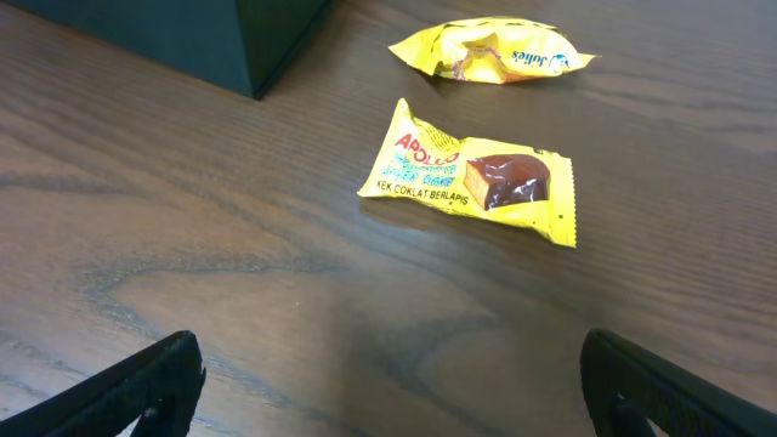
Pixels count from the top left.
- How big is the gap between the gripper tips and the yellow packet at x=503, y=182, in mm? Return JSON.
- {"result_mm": 127}
